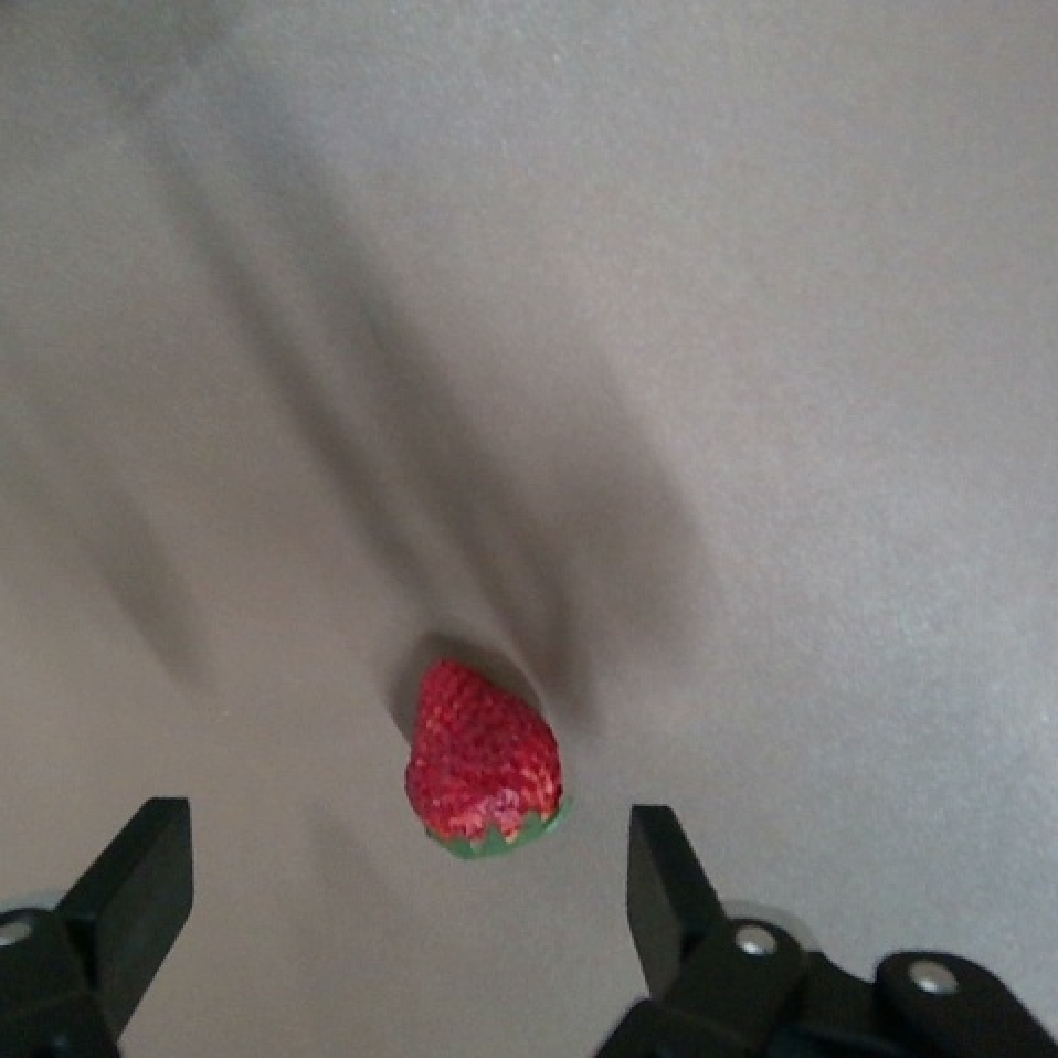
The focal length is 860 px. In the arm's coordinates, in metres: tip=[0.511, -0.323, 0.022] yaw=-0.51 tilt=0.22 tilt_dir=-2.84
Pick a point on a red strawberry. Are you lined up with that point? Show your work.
Red strawberry: pixel (484, 763)
Going straight down, the gripper lands at: (436, 788)
Error right in the picture ≈ 0.014 m
Error up in the picture ≈ 0.019 m
Picture right, in the arm's axes = (cos(yaw), sin(yaw)) = (cos(-0.51), sin(-0.51)) = (0.873, -0.488)
Picture up, in the arm's axes = (-sin(yaw), cos(yaw)) = (0.488, 0.873)
Move = error right * picture right + error up * picture up = 0.014 * (0.873, -0.488) + 0.019 * (0.488, 0.873) = (0.021, 0.010) m
Goal = tip + move = (0.511, -0.323) + (0.021, 0.010) = (0.532, -0.313) m
Distance to move = sqrt(0.021^2 + 0.010^2) = 0.023 m
Lined up (within 0.02 m)? 0.023 >= 0.02, so no
